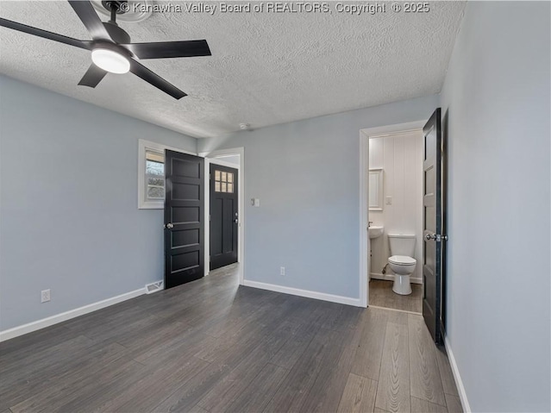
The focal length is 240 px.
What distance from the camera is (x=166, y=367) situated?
186 centimetres

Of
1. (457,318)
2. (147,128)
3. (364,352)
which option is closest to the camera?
(457,318)

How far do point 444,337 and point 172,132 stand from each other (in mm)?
4300

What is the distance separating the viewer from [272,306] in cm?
300

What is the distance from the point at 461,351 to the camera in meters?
1.58

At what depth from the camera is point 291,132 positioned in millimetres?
3449

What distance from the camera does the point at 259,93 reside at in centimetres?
258

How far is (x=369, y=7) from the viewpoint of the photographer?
145cm

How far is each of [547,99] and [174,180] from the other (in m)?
3.82

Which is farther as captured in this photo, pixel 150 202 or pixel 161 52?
pixel 150 202

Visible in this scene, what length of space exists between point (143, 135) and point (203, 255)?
215 centimetres

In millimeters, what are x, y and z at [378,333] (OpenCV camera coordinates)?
(990, 1223, 2341)

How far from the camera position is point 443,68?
2.09 meters

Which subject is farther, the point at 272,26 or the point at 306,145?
the point at 306,145

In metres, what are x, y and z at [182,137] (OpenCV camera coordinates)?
(-1.57, -1.16, 4.07)

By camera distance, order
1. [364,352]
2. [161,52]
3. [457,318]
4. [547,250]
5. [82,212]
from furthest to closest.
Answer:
[82,212]
[364,352]
[457,318]
[161,52]
[547,250]

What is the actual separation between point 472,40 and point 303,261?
2.69 meters

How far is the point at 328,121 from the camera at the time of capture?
10.5 feet

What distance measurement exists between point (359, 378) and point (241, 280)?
7.81 feet

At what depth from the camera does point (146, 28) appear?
1.62m

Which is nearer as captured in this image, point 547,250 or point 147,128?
point 547,250

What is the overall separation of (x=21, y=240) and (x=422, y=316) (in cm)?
417

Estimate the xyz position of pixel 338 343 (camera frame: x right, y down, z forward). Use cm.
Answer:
(56, 123, 218)
